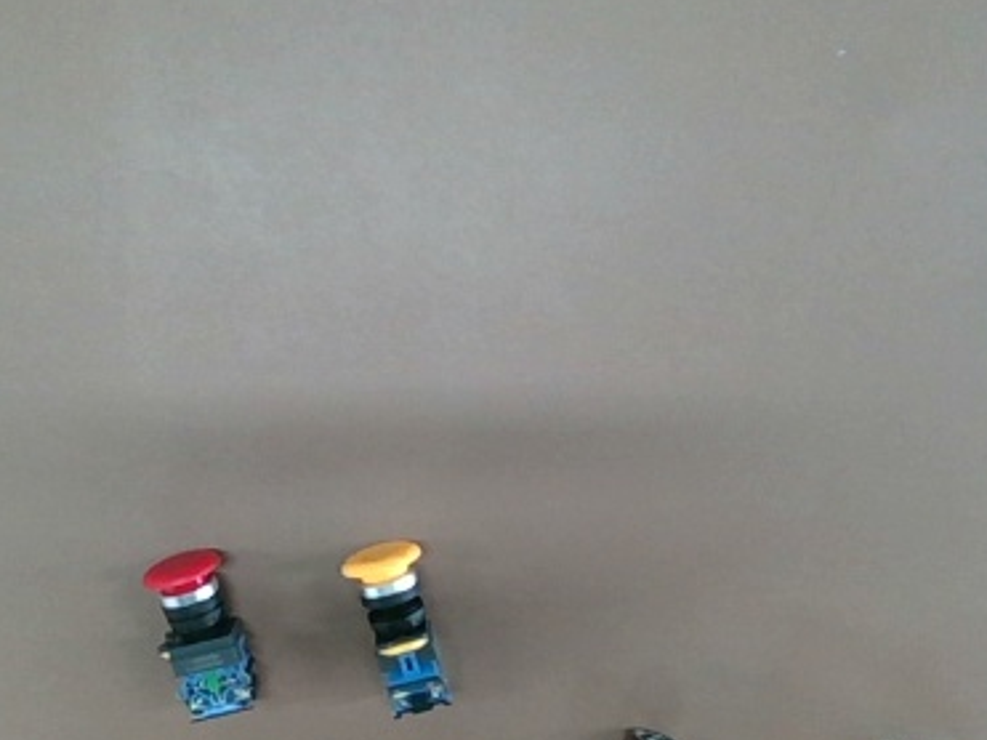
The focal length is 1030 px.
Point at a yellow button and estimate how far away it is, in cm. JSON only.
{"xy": [381, 562], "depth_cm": 48.4}
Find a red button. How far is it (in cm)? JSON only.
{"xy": [179, 573], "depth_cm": 48.9}
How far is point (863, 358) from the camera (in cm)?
48.9
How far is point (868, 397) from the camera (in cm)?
49.3
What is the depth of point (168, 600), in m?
0.488
